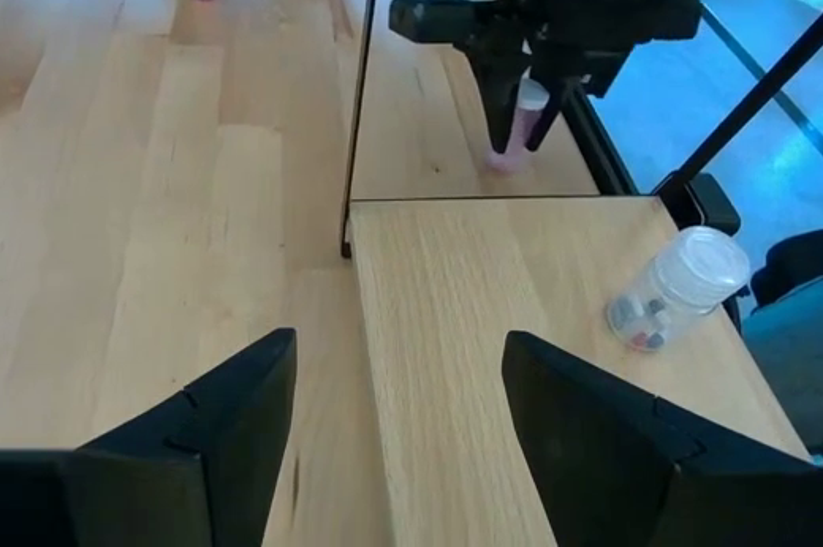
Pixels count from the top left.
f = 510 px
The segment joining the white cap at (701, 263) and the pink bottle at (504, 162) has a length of 19.7 cm.
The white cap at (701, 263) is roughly 3.5 cm across.
